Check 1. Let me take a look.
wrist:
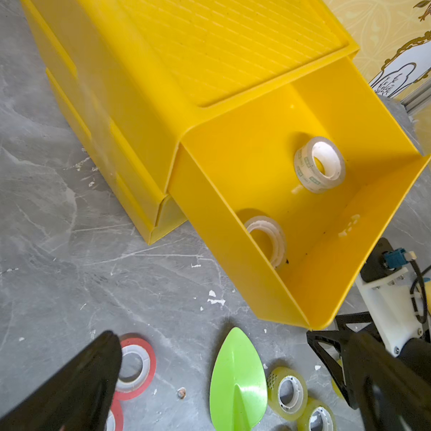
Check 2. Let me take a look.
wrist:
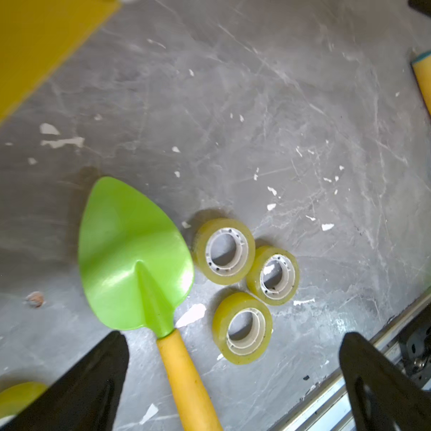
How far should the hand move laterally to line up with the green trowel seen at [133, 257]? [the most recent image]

6.9 cm to the left

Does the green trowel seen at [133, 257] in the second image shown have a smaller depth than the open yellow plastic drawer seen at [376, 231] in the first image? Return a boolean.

false

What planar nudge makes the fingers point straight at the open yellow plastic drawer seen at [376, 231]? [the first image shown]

9.1 cm to the right; 0.9 cm up

